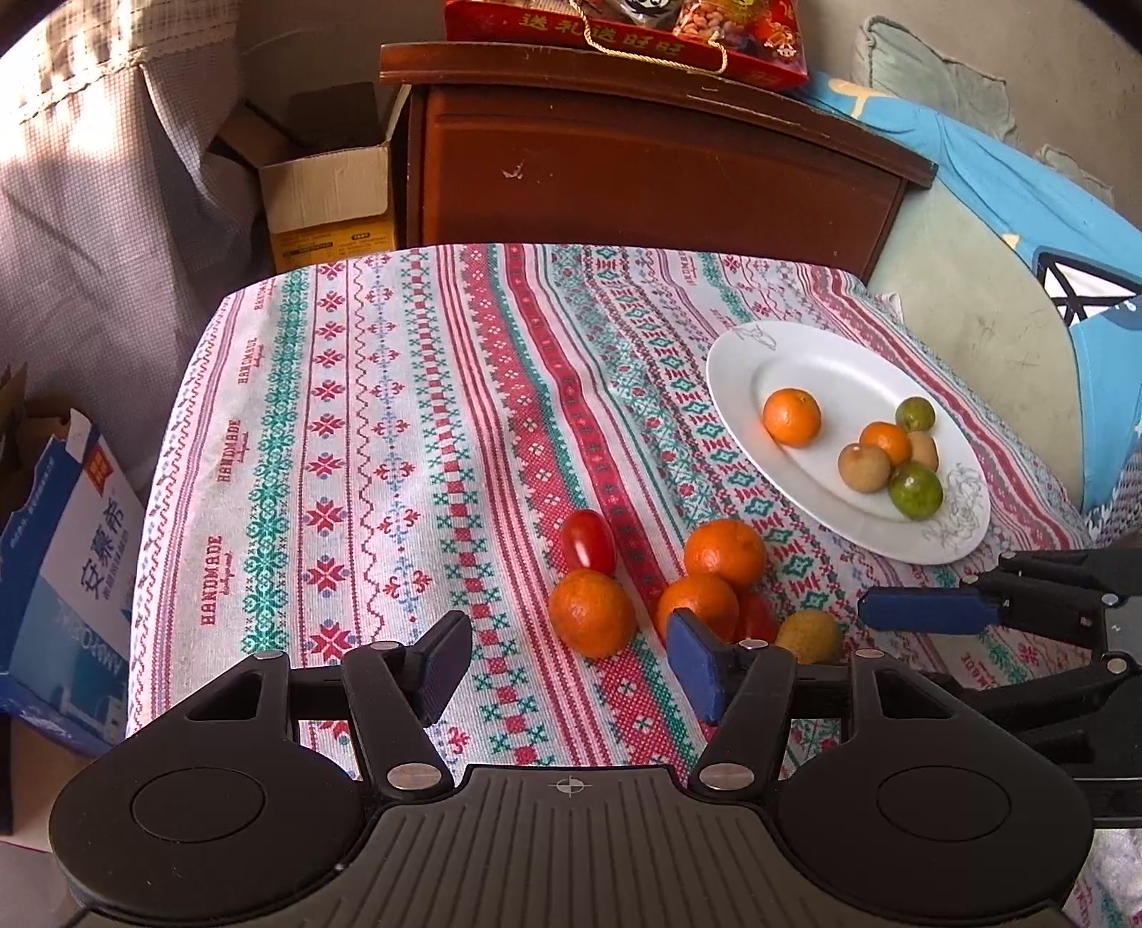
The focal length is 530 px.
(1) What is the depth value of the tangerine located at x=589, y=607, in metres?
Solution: 0.168 metres
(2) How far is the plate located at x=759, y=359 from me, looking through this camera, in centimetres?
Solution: 31.6 centimetres
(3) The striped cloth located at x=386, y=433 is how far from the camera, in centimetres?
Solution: 24.0 centimetres
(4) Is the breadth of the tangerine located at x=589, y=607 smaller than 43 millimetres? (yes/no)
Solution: yes
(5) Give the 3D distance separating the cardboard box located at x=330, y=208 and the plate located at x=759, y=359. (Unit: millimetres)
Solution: 395 millimetres
